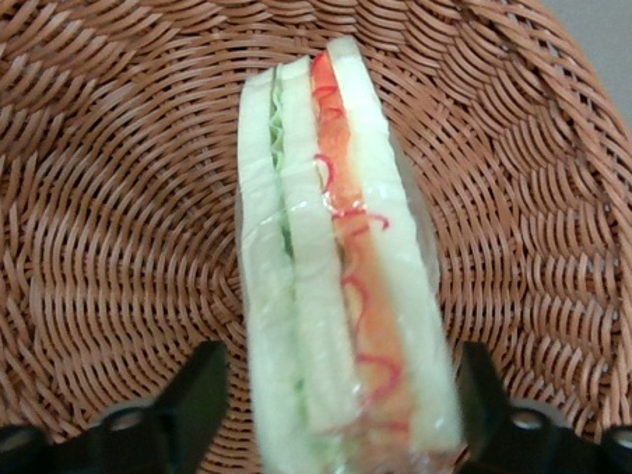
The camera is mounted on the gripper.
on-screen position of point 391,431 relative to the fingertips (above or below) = Below
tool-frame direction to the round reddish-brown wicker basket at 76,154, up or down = Up
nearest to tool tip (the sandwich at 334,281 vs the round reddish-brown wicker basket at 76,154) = The sandwich
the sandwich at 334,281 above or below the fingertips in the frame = Above
